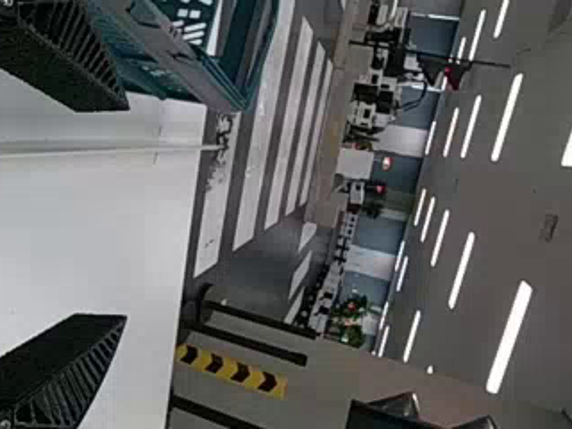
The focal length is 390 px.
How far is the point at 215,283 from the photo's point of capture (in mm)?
3163

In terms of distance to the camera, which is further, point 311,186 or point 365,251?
point 365,251

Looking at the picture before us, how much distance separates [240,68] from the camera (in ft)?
1.27

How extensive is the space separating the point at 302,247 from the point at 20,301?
7208mm

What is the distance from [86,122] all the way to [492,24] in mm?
9746

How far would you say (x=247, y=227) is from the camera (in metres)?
3.70

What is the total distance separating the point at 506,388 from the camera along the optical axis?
12.342 ft

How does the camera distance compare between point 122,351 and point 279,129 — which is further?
point 279,129

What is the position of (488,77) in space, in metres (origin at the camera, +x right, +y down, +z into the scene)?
(3.857, -2.611, 7.526)

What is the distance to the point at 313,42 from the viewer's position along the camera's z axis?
4470 mm

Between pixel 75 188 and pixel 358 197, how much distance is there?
45.064 feet

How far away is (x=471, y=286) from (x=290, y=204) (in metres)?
2.84

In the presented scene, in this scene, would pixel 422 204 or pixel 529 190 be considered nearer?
pixel 529 190

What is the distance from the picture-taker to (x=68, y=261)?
41.5 cm

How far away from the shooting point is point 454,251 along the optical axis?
705.6cm

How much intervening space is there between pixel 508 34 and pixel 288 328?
671.3cm

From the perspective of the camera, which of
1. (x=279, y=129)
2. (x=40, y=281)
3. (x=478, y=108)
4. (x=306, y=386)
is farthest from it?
(x=478, y=108)

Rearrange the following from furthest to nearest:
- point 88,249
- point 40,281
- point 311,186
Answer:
point 311,186 > point 88,249 > point 40,281

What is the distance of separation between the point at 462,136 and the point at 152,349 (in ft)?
30.31

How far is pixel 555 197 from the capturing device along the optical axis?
148.19 inches

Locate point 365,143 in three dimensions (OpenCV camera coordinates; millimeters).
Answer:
(1949, -1744, 9668)

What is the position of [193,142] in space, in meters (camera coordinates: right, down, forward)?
(-0.151, -0.118, 0.626)

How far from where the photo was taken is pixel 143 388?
65.6 centimetres
